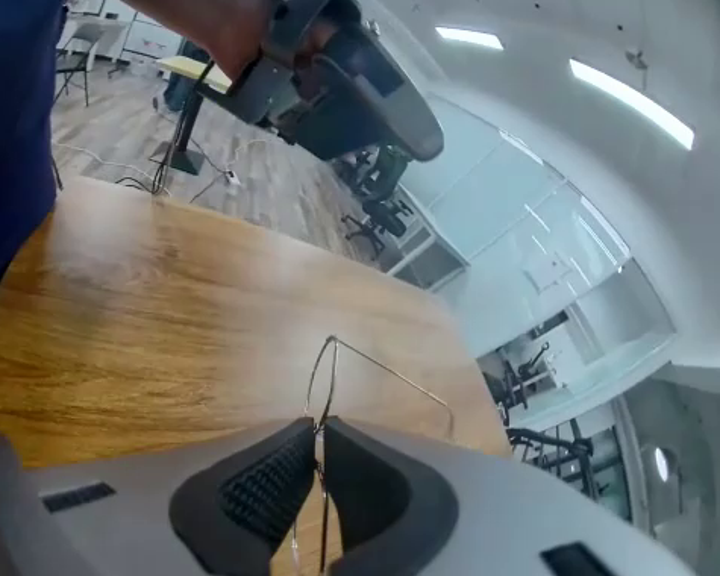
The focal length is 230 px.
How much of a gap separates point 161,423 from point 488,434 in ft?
2.26

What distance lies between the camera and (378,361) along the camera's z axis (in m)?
0.37

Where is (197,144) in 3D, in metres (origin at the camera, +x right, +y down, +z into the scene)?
(-1.547, -1.489, 1.756)

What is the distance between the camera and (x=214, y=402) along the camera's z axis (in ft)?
0.55

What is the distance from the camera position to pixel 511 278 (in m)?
2.61

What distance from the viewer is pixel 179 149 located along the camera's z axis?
141.8 cm

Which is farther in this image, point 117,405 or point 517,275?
point 517,275

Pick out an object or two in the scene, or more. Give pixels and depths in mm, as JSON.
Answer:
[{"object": "wooden table", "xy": [117, 247], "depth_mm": 170}]

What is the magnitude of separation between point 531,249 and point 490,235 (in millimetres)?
554

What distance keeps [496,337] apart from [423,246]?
1.40 meters

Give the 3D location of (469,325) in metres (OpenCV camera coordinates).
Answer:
(1.393, 0.450, 2.824)

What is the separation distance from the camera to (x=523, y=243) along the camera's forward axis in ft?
8.47

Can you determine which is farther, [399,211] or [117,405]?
[399,211]

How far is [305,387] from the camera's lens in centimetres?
24.8

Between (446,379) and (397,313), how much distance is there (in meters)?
0.19

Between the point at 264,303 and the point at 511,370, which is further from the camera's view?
the point at 511,370

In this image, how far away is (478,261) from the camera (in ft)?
9.61

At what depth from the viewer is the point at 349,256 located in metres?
2.41
